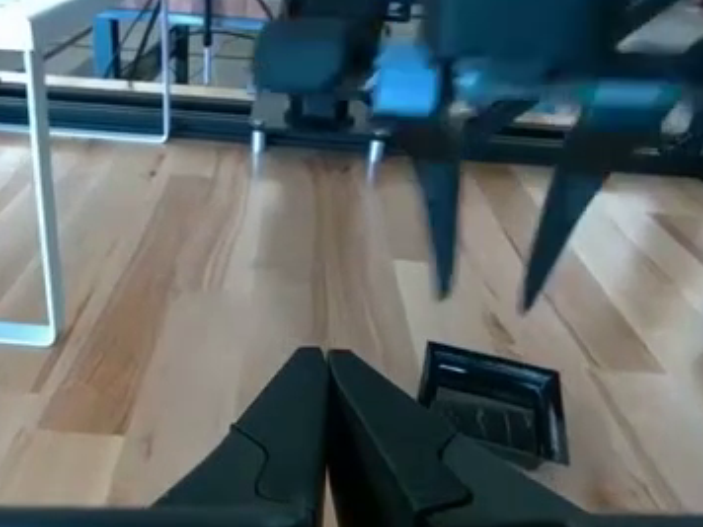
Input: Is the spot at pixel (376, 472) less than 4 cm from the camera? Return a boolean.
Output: false
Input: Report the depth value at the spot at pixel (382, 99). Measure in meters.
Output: 0.225
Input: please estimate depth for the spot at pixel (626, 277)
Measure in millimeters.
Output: 442
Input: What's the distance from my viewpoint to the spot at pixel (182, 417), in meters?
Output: 0.273
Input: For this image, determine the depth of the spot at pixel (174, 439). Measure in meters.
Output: 0.261
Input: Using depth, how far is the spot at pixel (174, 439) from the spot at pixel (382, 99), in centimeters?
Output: 15.9
